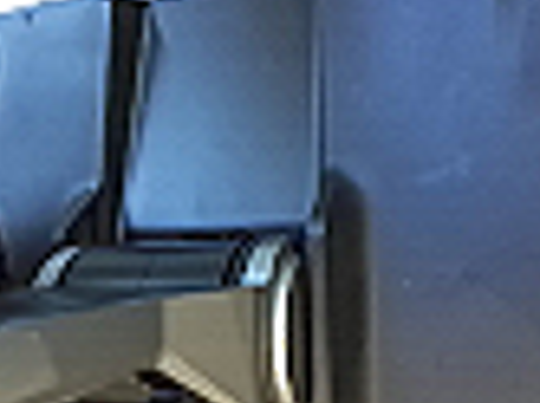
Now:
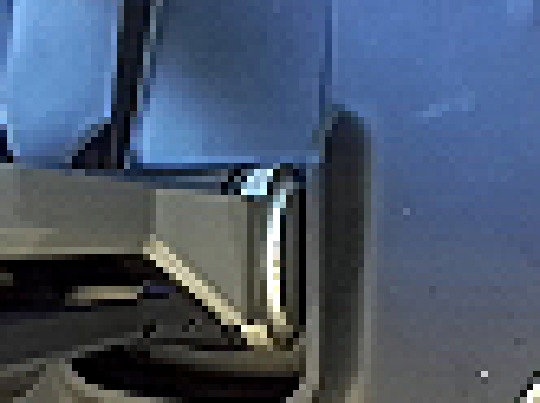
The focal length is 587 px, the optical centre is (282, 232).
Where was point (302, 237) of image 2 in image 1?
[308, 315]
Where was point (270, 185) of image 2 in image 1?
[273, 269]
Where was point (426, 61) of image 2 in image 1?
[422, 128]
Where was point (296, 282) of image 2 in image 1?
[302, 360]
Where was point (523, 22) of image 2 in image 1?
[518, 88]
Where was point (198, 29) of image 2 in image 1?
[186, 88]
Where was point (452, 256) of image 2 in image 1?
[458, 327]
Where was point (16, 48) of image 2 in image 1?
out of view
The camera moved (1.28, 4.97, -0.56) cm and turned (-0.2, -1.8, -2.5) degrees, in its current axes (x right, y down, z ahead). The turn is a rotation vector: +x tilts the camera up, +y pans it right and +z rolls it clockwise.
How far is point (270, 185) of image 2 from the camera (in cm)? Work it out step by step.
Match in image 1: (273, 269)
Lens distortion: small
Corrected for the turn = (273, 269) rotated by (0.2, 1.8, 2.5) degrees = (290, 267)
Parallax in y = 267 − 185 = 82 px
Pixels from centre = 267 − 232 = 35 px
Depth = (focal length × move down − pixels from centre × move ahead) ÷ parallax = (587 × 4.97 − 35 × (-0.56)) ÷ 82 = (2917.39 − (-19.6)) ÷ 82 = 2936.99 ÷ 82 = 35.8 cm
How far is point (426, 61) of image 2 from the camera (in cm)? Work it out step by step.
Match in image 1: (422, 128)
Lens distortion: small
Corrected for the turn = (422, 128) rotated by (0.2, 1.8, 2.5) degrees = (446, 132)
Parallax in y = 132 − 61 = 71 px
Pixels from centre = 132 − 232 = -100 px
Depth = (focal length × move down − pixels from centre × move ahead) ÷ parallax = (587 × 4.97 − (-100) × (-0.56)) ÷ 71 = (2917.39 − 56) ÷ 71 = 2861.39 ÷ 71 = 40.3 cm
